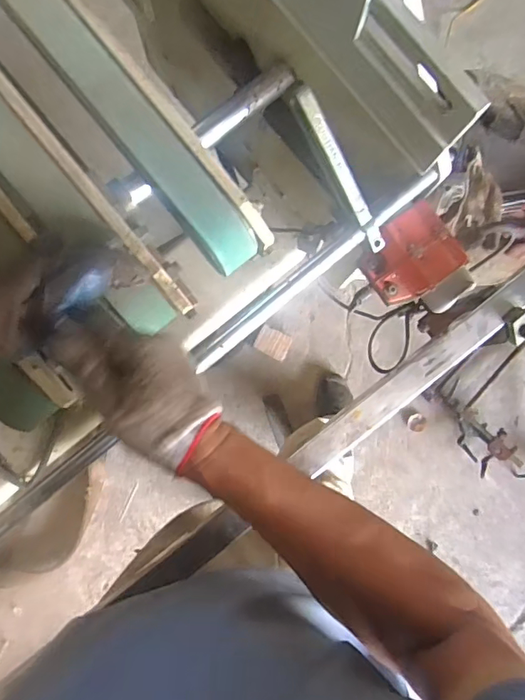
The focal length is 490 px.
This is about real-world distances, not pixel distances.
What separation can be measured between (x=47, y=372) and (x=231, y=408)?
90.5 centimetres

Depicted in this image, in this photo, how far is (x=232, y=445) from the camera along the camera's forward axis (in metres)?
0.356

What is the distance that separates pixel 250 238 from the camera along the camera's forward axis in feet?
1.517

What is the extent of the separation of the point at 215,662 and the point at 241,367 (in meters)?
1.069

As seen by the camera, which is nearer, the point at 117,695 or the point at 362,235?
the point at 117,695

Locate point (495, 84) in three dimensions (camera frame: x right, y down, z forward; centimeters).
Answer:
(42.8, -48.7, 90.8)

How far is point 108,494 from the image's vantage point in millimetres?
1289

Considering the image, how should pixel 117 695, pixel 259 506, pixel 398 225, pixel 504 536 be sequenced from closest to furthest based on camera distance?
pixel 117 695, pixel 259 506, pixel 398 225, pixel 504 536

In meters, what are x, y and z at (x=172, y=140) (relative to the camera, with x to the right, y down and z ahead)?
(-0.083, -0.195, 0.459)

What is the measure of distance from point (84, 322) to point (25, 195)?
18.0 centimetres

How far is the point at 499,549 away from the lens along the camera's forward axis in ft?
4.165

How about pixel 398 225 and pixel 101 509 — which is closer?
pixel 398 225

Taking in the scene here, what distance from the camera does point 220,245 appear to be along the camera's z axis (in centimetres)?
46.2

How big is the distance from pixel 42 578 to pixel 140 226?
1083mm

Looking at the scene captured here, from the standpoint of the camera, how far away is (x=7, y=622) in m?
1.285

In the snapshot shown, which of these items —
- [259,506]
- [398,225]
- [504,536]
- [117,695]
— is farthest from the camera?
[504,536]

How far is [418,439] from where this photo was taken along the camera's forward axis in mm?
1318

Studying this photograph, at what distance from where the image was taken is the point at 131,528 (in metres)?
1.299

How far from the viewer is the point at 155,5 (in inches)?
32.23

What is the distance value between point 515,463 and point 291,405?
0.593 meters

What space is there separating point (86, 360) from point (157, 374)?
5.0 cm

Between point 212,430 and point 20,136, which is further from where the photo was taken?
point 20,136

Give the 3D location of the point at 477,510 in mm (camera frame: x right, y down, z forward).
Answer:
(553, 414, 1274)
